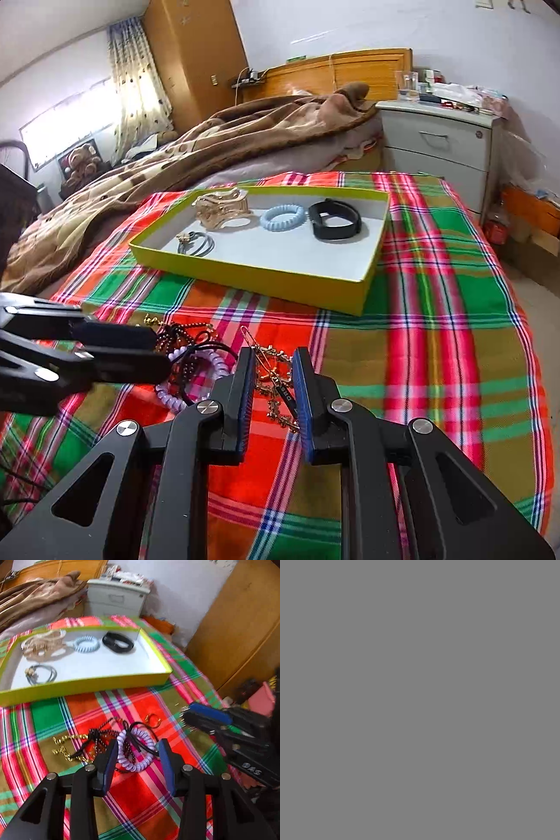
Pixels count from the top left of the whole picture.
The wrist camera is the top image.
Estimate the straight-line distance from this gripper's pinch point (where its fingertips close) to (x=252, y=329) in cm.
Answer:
7.2

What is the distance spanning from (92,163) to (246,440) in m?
2.560

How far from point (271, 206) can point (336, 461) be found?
31.6 cm

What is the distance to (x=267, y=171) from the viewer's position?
2.168 feet

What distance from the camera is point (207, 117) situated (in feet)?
5.770

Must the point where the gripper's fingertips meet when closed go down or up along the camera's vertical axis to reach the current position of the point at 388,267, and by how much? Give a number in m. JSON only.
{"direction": "up", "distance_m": 0.053}

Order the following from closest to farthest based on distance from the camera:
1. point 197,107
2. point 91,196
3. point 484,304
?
1. point 484,304
2. point 91,196
3. point 197,107

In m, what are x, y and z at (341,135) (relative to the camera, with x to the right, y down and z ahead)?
(0.195, -0.455, 0.729)

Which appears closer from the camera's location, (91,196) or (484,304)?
(484,304)

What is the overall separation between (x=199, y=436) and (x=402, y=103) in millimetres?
974

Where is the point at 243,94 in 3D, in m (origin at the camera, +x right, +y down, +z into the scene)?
(-0.281, -1.541, 1.789)

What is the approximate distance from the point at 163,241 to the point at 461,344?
13.92 inches

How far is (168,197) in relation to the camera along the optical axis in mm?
477

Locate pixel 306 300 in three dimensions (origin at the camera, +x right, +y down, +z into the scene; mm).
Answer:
(20, 16, 201)

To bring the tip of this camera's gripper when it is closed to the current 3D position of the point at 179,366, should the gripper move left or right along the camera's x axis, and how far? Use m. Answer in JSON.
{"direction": "left", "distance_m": 0.067}

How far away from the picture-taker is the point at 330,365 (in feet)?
0.537

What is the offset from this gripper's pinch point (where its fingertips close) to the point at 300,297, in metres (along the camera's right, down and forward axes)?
(0.019, -0.028, 0.074)

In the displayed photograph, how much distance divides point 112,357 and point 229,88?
89.96 inches

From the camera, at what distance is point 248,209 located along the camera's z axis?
0.359m

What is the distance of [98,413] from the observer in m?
0.156

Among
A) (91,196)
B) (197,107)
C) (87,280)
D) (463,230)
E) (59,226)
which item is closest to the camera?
(463,230)

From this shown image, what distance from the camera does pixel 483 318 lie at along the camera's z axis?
157 millimetres

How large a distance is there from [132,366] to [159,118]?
2.827 meters

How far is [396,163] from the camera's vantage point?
2.665ft

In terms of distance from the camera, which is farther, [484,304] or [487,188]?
[487,188]

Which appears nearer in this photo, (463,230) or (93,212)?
(463,230)

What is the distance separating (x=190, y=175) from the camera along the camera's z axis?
0.624m
